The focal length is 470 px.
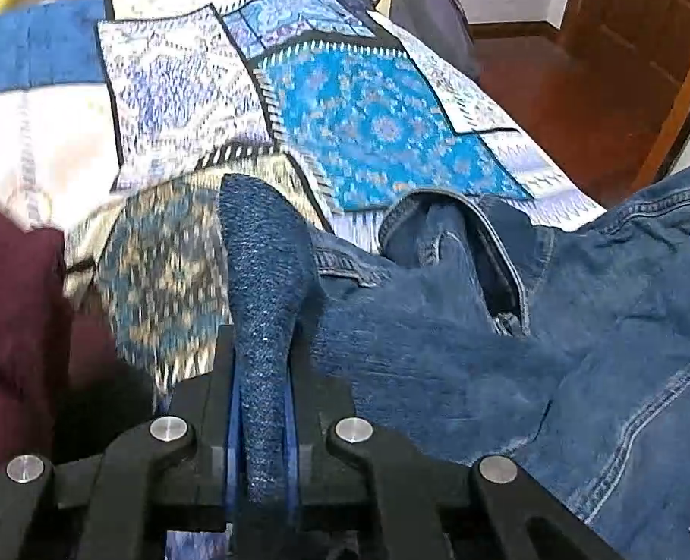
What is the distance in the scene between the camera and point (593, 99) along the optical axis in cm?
162.1

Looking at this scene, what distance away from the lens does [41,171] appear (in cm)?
38.8

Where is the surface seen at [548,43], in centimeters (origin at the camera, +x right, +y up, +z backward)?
(100.8, 105.3, -184.2)

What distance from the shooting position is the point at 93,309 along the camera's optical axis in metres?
0.330

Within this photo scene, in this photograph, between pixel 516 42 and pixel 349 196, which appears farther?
pixel 516 42

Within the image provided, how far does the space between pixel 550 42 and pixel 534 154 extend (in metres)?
1.767

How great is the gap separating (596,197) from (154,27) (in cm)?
125.6

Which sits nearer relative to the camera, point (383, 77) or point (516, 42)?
point (383, 77)

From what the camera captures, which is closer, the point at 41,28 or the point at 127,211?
the point at 127,211

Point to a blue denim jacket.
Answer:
(603, 340)

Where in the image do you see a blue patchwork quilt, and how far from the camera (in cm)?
(231, 89), 47.0 cm

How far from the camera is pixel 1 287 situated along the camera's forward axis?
0.486ft

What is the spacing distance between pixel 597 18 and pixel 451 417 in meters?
2.157

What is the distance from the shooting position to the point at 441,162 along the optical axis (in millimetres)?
492

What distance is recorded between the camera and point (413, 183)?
1.373ft

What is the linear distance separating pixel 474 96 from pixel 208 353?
1.600 feet

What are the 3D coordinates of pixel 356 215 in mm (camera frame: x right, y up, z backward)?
(9, 51, -370)

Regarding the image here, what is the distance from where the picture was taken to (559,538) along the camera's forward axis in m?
0.053

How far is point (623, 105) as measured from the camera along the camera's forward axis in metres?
1.628
